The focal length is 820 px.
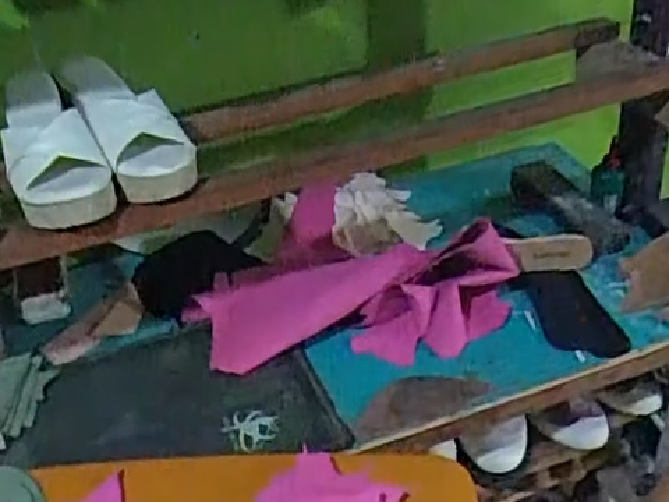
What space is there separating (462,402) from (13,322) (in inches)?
23.66

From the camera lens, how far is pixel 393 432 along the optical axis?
0.87 m

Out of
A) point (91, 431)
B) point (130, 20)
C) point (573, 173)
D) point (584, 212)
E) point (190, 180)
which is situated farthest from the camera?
point (573, 173)

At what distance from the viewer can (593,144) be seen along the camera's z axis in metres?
1.23

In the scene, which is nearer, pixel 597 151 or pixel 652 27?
pixel 652 27

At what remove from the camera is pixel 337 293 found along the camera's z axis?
38.47 inches

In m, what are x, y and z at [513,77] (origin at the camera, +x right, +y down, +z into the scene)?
(0.220, -0.214, 1.028)

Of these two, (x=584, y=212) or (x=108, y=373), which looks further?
(x=584, y=212)

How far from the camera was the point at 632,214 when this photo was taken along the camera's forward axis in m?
1.11

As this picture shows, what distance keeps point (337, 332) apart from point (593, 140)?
0.52 meters

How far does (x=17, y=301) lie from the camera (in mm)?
1080

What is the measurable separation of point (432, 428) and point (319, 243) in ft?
1.08

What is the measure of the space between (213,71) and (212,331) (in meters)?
0.36

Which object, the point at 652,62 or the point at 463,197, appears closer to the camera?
the point at 652,62

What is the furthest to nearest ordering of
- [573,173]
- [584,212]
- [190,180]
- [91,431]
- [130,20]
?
[573,173], [584,212], [130,20], [91,431], [190,180]

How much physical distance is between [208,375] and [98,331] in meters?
0.21

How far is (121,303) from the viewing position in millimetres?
1063

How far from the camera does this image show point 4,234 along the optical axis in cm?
74.4

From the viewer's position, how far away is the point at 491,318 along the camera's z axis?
99.9 cm

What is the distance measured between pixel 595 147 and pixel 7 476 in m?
0.92

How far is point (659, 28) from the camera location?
913 mm

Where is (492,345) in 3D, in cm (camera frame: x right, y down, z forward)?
(18.5, 11.0, 97.6)

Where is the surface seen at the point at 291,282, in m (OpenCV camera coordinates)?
(-0.053, 0.039, 1.027)
